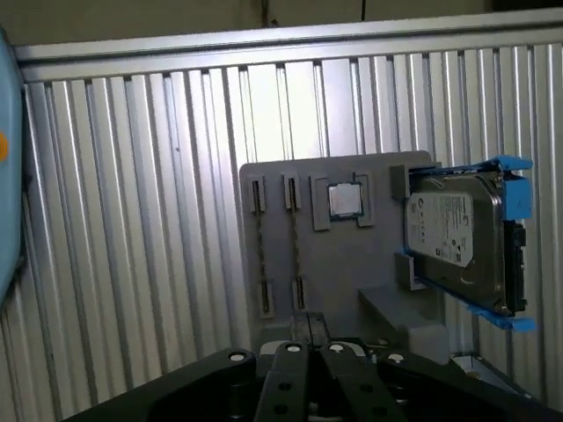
Report the depth value at the ram seen at [260, 251]. Measure in millimeters. A rough figure will do. Format: JSON Answer: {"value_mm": 364}
Estimate depth: point [442, 344]. Measure in millimeters. A rough figure will do. Format: JSON Answer: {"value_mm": 245}
How far does the ram seen at [260, 251] sit from point [442, 344]? Measure in millimeters. A rough figure will do. Format: JSON Answer: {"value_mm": 189}
Give the depth of point [512, 100] relative to the camera. Measure in millimeters. A rough figure will do. Format: JSON Answer: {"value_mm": 381}
How far is point [37, 345] from me, looking through this camera? Measure in millimeters. A rough figure will do. Format: JSON Answer: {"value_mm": 370}
What's the range from the camera to point [132, 64]? Measure in millimeters. A rough figure will do. Format: JSON Answer: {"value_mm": 353}
Can you estimate how far point [512, 100] is from point [37, 345]? Measure in millimeters. A rough figure will do. Format: JSON Answer: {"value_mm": 584}
